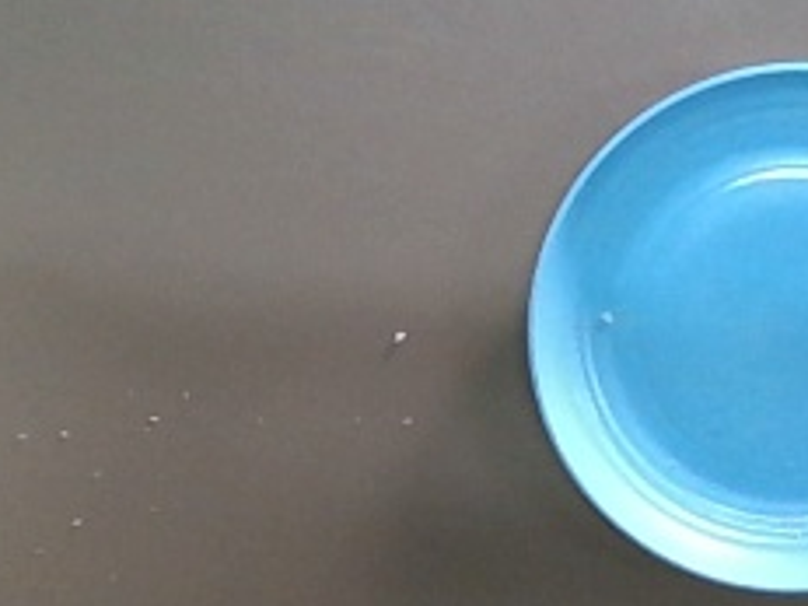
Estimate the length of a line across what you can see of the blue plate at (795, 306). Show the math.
Actual span ≈ 19.6 cm
Opposite edges: (797, 64), (797, 590)
Span in pixels = 590 − 64 = 526 px
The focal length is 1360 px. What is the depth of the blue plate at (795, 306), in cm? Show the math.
Distance = focal length × actual span / span in pixels = 1360 × 19.6 / 526 = 50.7 cm
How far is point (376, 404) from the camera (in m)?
0.530
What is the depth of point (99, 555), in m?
0.541
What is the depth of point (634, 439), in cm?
52.0
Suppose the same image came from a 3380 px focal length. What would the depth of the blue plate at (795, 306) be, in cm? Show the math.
Distance = focal length × actual span / span in pixels = 3380 × 19.6 / 526 = 125.9 cm
